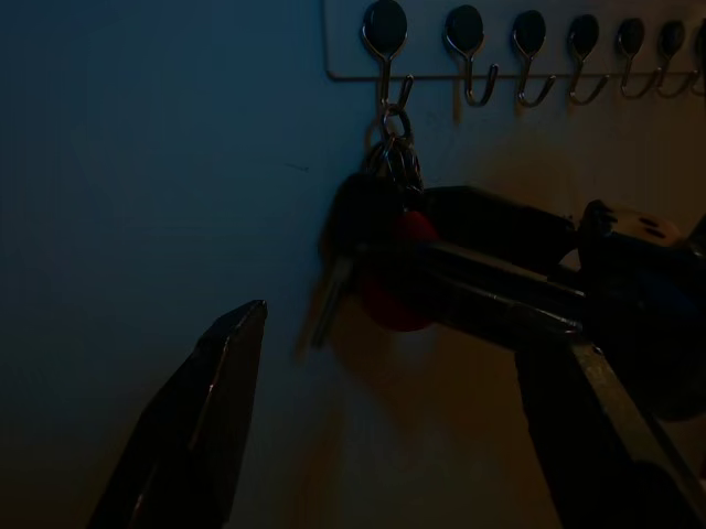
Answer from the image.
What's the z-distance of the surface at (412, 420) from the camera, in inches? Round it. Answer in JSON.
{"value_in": 9}
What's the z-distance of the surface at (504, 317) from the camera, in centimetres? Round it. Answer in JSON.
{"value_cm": 13}
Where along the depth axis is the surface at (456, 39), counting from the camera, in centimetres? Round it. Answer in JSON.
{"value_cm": 18}
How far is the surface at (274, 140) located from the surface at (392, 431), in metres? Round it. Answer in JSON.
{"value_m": 0.15}
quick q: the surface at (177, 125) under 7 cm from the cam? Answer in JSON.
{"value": false}
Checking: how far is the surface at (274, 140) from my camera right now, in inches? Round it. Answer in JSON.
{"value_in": 6}
